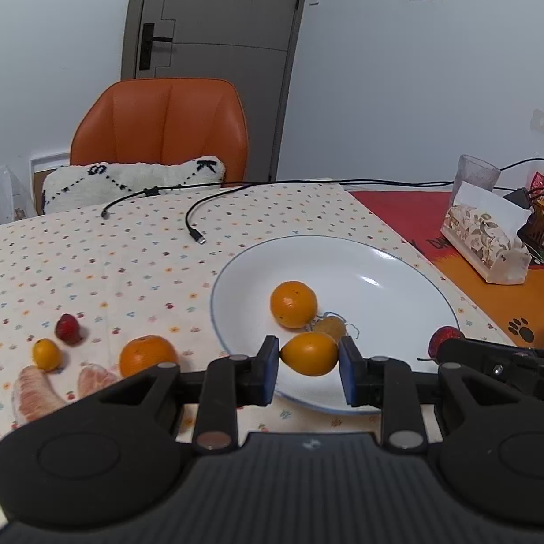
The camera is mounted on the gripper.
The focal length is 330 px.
<question>To push the plate at 391,309 out of the shot without it ever being centred, should the camera turn left or right?</question>
<answer>left</answer>
<question>Suppose the red fruit at 67,329 leans over sideways onto the small orange fruit at 292,301. Which side of the red fruit at 67,329 should be propped, left or right, camera's view?</question>
<answer>right</answer>
<question>With columns numbered from the left edge, is the column shift that would bring the plate at 391,309 to the centre negative or positive?</question>
<answer>negative</answer>
<question>To push the red fruit at 67,329 off the farther of the photo's left and right edges, which side of it do I poke, right or left?</question>
<answer>left</answer>
